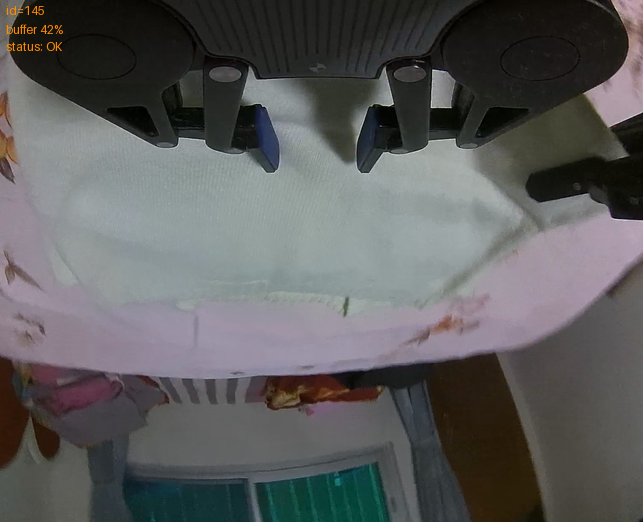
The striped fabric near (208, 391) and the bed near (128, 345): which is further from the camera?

Farther: the striped fabric

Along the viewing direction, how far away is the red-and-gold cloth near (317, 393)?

Looks like 1278 millimeters.

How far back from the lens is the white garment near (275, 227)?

205 millimeters, roughly.

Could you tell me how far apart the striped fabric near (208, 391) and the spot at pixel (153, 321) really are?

I get 1304 millimeters.

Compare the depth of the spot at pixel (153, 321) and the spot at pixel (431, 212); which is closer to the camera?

The spot at pixel (431, 212) is nearer.

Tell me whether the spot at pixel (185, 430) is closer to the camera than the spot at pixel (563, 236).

Nope

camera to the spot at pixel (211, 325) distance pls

About 295 millimeters.

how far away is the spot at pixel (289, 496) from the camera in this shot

The depth is 1428 millimeters.

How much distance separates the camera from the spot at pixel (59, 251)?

It's 173 millimeters away.

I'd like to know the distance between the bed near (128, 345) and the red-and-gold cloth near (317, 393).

Somewhere around 1100 millimeters.

